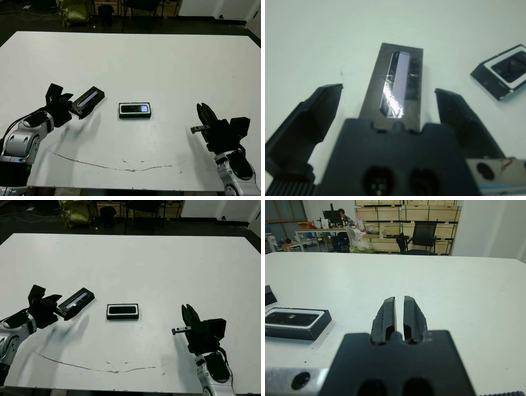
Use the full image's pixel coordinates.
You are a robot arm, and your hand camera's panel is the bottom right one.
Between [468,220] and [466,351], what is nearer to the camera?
[466,351]

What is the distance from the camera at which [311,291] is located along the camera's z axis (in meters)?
0.308

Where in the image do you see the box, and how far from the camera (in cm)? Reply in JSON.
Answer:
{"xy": [296, 322], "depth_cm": 18.2}

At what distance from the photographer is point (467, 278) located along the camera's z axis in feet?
1.253

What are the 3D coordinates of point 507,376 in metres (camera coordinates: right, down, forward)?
(0.127, 0.084, 0.137)

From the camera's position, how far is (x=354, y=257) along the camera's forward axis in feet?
1.985

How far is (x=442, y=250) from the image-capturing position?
2.776 metres

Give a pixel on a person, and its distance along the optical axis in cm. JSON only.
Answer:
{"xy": [341, 213], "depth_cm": 366.6}

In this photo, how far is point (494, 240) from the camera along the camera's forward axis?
2311 millimetres

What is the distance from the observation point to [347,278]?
0.379m

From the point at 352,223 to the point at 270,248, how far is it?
233.5 cm

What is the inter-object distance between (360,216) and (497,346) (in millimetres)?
3815

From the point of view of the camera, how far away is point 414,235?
2.474 meters

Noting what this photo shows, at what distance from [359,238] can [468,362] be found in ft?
10.335

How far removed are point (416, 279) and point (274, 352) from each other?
0.341 m

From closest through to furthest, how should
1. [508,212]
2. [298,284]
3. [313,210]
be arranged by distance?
1. [298,284]
2. [508,212]
3. [313,210]

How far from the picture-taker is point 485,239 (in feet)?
7.720

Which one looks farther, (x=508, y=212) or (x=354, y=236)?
(x=354, y=236)

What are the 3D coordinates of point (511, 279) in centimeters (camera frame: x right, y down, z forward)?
(34.7, -7.8, 37.1)
